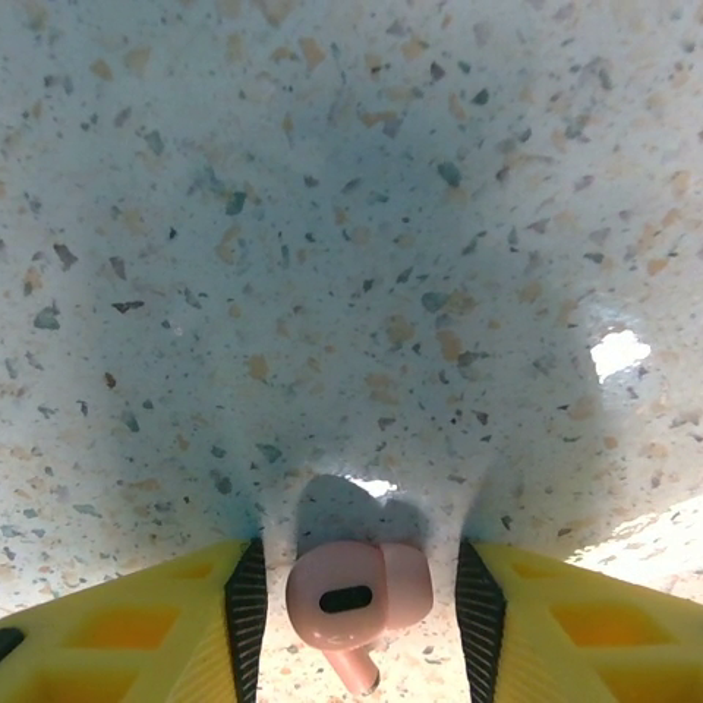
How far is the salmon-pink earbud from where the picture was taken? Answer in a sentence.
The salmon-pink earbud sits 8.0 cm from the camera.
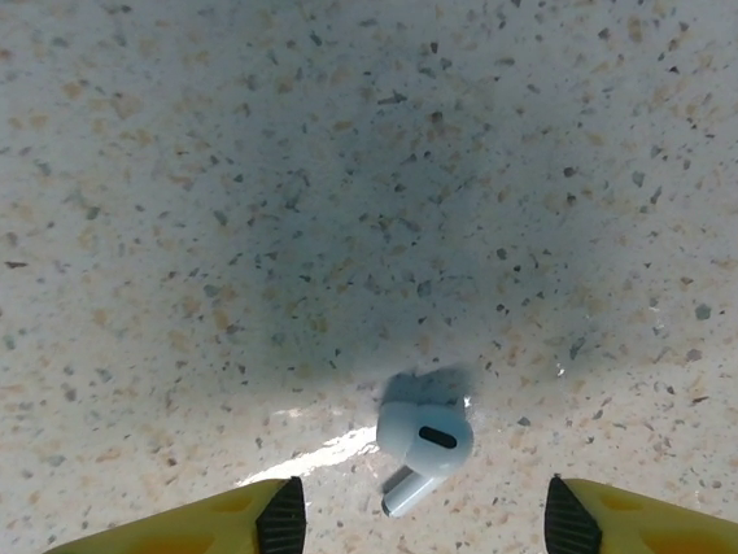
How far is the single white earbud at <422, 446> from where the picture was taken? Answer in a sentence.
The single white earbud at <422, 446> sits 11.1 cm from the camera.
